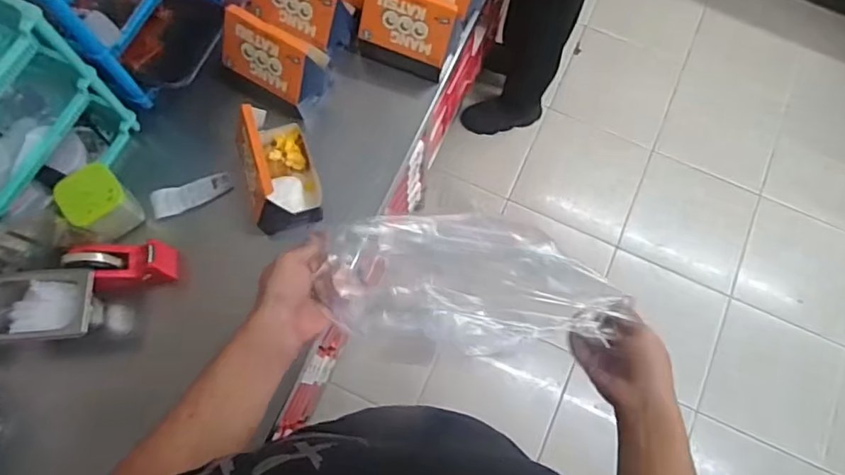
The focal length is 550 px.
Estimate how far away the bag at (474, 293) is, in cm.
62.2
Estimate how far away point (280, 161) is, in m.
0.896
